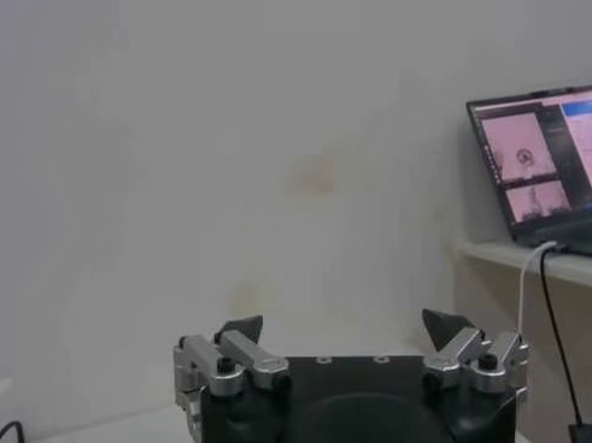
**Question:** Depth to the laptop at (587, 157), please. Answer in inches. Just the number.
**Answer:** 27.0

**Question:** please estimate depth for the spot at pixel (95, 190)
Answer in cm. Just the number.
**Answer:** 61.6

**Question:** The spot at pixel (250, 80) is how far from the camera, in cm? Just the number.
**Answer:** 65.0

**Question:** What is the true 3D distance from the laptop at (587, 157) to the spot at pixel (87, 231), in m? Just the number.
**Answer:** 0.858

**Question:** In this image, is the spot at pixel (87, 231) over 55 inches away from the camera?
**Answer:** No

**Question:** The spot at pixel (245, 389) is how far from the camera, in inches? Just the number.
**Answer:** 5.9

